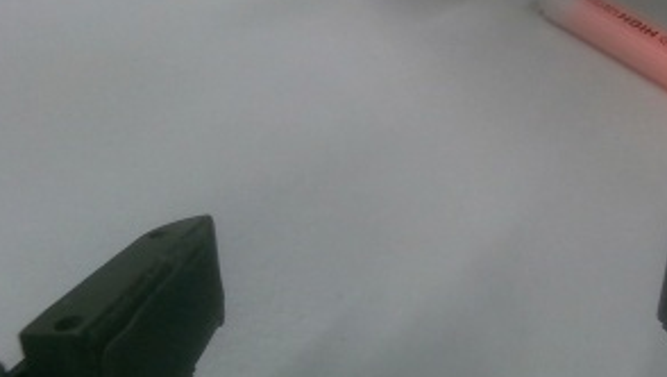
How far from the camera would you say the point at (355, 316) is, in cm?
14.1cm
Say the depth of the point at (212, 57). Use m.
0.220m
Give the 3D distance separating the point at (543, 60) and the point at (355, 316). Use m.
0.151m
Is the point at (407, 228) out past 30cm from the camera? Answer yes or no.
no
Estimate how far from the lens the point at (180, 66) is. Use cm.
21.6cm
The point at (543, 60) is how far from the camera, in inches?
8.5in
